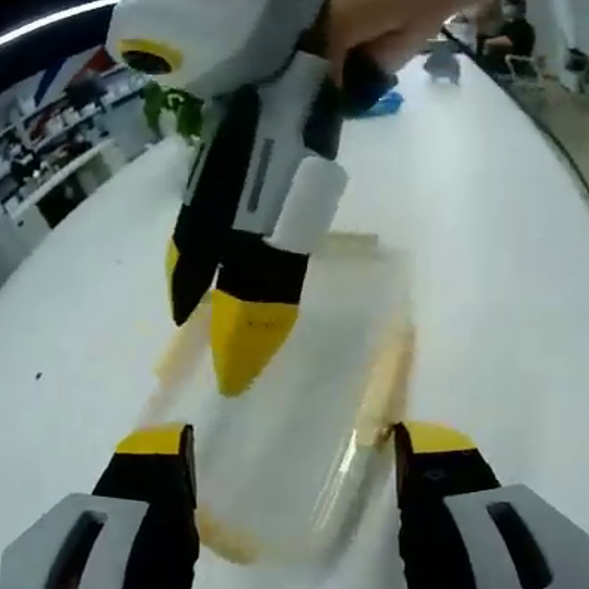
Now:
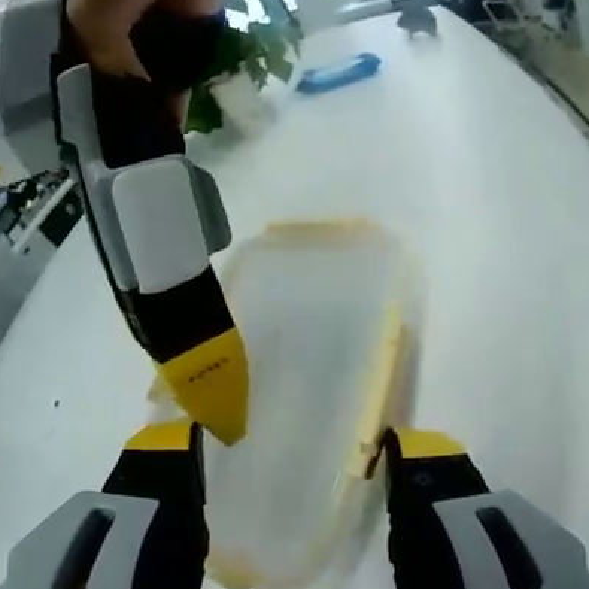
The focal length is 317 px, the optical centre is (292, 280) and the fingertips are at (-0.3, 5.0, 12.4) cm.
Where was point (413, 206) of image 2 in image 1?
[420, 234]
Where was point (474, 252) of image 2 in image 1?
[471, 281]
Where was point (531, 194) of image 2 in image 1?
[527, 239]
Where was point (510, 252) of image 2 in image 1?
[503, 286]
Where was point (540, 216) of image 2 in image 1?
[533, 260]
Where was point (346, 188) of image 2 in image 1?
[360, 209]
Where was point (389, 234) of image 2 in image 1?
[396, 254]
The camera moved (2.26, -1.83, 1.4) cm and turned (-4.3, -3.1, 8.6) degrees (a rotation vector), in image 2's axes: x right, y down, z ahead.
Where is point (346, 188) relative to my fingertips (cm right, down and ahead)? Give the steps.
Same point in image 1: (360, 209)
Lens distortion: small
Corrected for the turn = (360, 209) rotated by (4.3, 3.1, -8.6) degrees = (366, 171)
Disparity in x = 366 − 346 = 20 px
Pixels from centre = 366 − 292 = 74 px
Depth = (focal length × move right − pixels from centre × move ahead) ÷ disparity = (317 × 2.26 − 74 × 1.4) ÷ 20 = (716.42 − 103.6) ÷ 20 = 612.82 ÷ 20 = 30.6 cm
Right of the camera ≈ 5.5 cm
Down from the camera ≈ -9.2 cm
From the fingertips = (right, down, depth) − fingertips = (5.5, -9.2, 30.6) − (-0.3, 5.0, 12.4) = (5.8, -14.2, 18.2) cm
Between the fingers? no
